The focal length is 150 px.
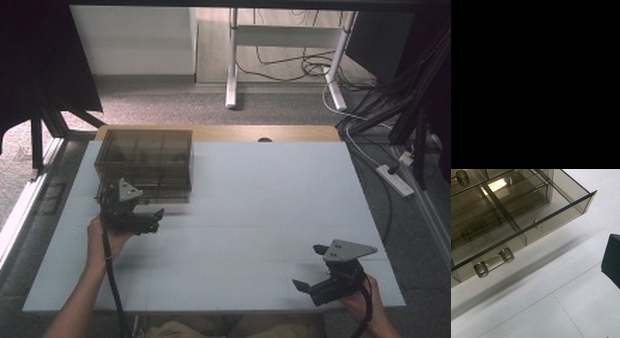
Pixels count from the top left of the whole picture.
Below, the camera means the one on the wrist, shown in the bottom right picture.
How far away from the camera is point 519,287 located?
16.6 cm

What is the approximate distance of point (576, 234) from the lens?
0.201m

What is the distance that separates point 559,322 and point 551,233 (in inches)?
4.15

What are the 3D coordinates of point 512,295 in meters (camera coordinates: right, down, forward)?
(-0.025, 0.045, 0.162)

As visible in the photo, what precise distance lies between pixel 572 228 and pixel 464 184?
138 mm

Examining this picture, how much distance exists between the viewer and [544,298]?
6.35 inches

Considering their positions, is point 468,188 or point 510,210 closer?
point 468,188

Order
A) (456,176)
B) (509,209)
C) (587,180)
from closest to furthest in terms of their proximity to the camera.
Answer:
(456,176) < (509,209) < (587,180)

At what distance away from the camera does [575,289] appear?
0.547 feet

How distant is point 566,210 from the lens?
14.1 cm

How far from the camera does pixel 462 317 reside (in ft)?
0.489

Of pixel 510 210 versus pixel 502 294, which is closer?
pixel 502 294

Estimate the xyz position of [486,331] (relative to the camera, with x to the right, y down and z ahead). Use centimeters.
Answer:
(-4.8, 7.6, 14.4)

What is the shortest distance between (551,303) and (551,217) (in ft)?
0.281

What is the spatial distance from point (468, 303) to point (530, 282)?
0.071m

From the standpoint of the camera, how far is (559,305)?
15.8 cm

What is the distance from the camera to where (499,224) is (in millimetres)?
200
